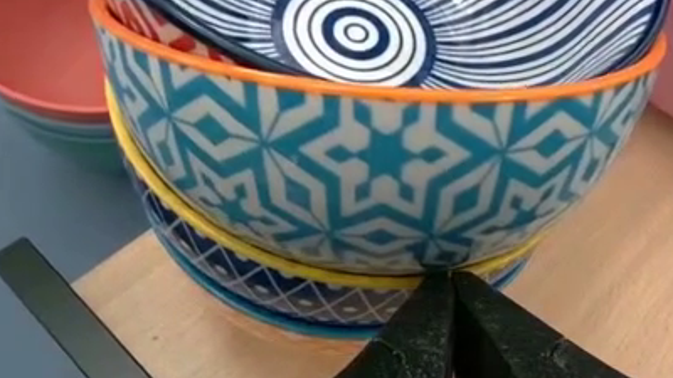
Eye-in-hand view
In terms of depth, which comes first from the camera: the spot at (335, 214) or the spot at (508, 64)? the spot at (335, 214)
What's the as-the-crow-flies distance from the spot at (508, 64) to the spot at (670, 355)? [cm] 12.8 centimetres
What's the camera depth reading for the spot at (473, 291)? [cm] 9.1 centimetres
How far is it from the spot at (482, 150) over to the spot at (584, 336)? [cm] 14.8 centimetres
